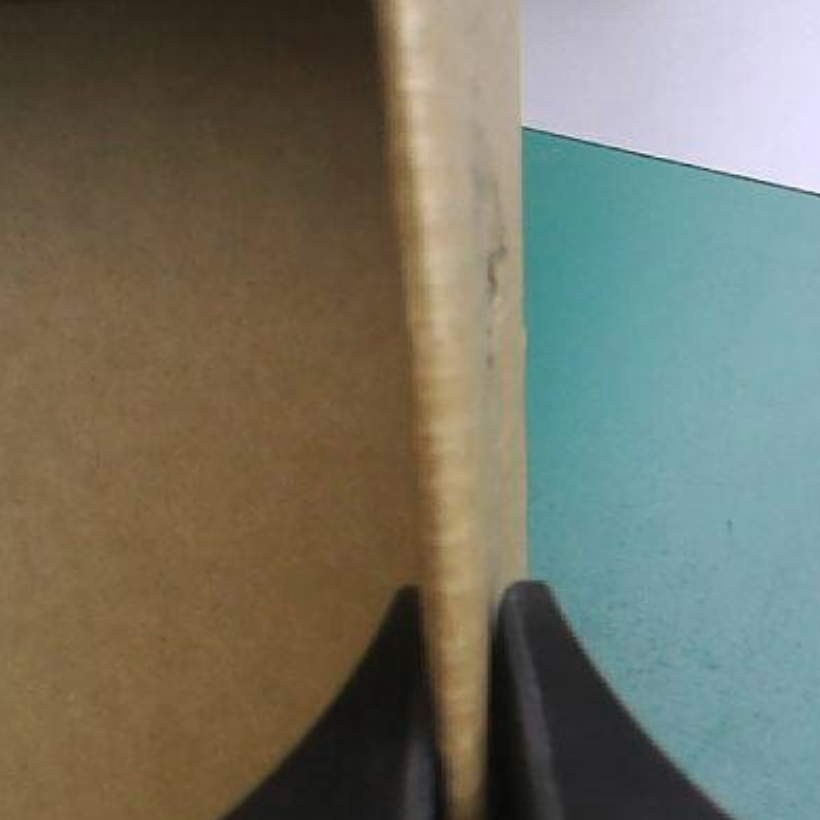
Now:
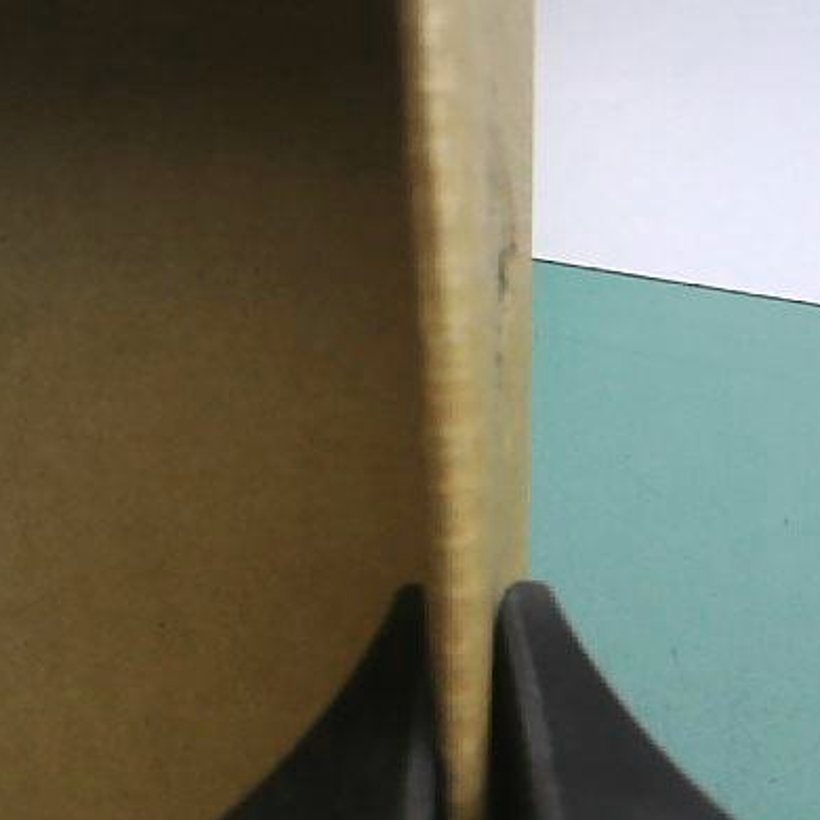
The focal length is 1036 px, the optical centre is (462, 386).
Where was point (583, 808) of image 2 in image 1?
on the gripper
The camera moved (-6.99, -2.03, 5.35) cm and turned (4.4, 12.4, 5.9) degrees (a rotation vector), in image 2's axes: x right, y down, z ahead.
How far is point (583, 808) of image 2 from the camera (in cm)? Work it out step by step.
In image 1: it moves with the camera, so can't triangulate
Depth by eye ≈ 7.5 cm
